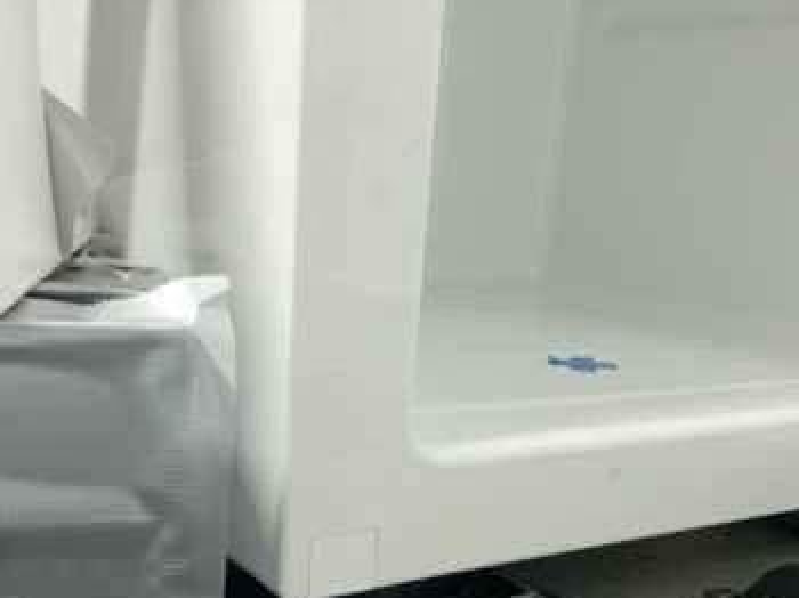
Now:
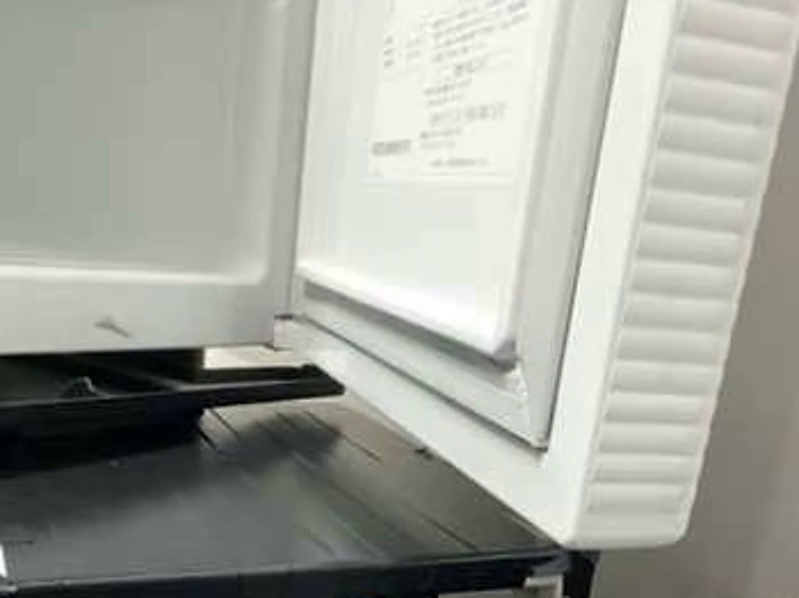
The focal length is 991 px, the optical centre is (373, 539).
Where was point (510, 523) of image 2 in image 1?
out of view
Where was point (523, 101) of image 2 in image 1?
out of view
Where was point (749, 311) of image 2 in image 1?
out of view
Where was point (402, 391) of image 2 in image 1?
out of view
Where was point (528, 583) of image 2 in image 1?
out of view
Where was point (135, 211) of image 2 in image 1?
[789, 286]
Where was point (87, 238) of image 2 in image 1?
[708, 317]
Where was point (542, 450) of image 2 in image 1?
out of view
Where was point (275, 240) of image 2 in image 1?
out of view
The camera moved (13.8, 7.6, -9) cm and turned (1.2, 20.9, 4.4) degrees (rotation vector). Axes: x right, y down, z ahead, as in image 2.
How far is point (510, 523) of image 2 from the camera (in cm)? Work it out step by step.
In image 1: out of view, so can't triangulate
Depth by eye ≈ 38.0 cm
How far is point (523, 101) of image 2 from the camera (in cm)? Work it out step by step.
In image 1: out of view, so can't triangulate
Depth by eye ≈ 27.2 cm
